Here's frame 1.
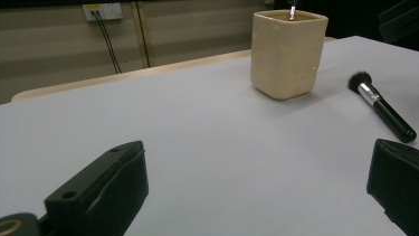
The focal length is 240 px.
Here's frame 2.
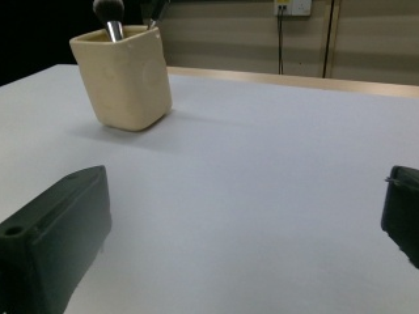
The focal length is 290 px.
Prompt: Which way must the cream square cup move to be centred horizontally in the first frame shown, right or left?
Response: left

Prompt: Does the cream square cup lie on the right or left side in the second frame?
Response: left

